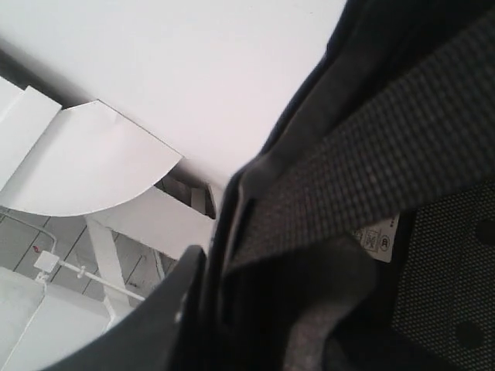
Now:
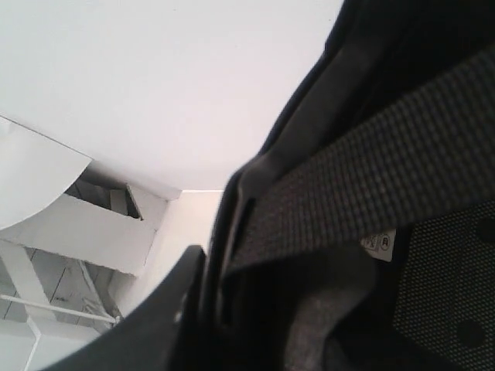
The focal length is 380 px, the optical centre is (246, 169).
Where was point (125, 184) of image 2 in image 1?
[207, 184]
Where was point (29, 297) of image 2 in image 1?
[108, 278]
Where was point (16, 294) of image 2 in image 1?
[97, 273]
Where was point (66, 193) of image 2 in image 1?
[154, 186]
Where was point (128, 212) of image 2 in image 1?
[205, 211]
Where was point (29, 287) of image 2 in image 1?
[110, 269]
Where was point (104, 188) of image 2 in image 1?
[187, 185]
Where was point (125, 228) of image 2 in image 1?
[202, 227]
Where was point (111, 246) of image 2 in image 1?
[187, 242]
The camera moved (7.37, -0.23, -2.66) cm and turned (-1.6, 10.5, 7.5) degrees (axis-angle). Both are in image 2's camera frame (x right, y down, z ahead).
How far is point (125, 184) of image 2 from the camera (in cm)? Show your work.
Match in image 1: (207, 184)
Lens distortion: small
Without the rotation = (207, 184) rotated by (1.6, -10.5, -7.5) degrees = (136, 184)
Parallax in x = 136 - 125 = 11 px
Pixels from centre = 136 - 246 = -110 px
Depth = (focal length · move right - pixels from centre · move ahead) / parallax = (380 · 7.37 - (-110) · (-2.66)) / 11 = (2800.6 - 292.6) / 11 = 2508 / 11 = 228.0 cm
